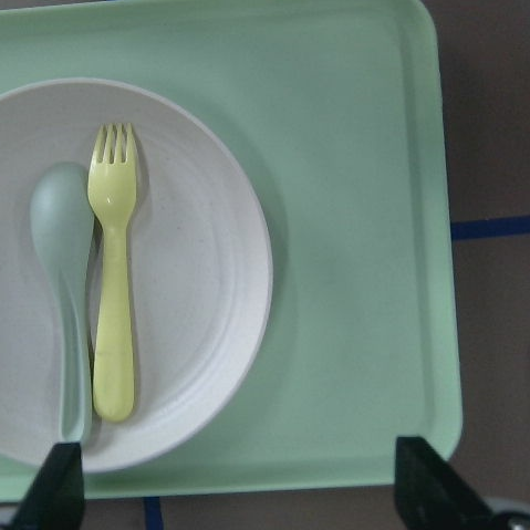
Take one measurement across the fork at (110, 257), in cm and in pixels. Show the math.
True size ≈ 16.0 cm
Opposite edges: (109, 421), (112, 124)
Size in the image = √((112 − 109)² + (421 − 124)²) = 297 px
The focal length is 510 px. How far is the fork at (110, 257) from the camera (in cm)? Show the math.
Depth = focal length × true size ÷ size in the image = 510 × 16.0 ÷ 297 = 27.5 cm
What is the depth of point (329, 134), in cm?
28.4
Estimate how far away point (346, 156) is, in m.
0.283
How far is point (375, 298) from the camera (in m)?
0.282
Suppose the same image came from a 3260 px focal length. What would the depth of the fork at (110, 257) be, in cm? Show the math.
Depth = focal length × true size ÷ size in the image = 3260 × 16.0 ÷ 297 = 175.6 cm
